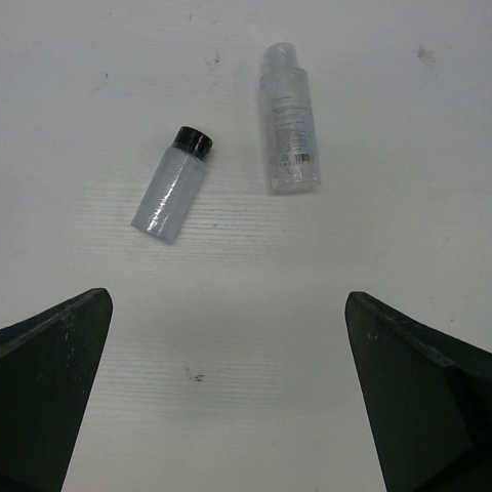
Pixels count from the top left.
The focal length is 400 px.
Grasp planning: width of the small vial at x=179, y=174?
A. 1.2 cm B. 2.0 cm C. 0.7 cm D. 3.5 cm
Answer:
D
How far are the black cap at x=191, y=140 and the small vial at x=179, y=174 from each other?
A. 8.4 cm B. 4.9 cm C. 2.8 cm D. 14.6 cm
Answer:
C
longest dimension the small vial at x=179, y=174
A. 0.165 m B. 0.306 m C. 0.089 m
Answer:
C
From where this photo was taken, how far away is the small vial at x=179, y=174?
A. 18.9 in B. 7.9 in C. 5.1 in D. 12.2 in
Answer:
D
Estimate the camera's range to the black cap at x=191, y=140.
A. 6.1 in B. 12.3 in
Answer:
B
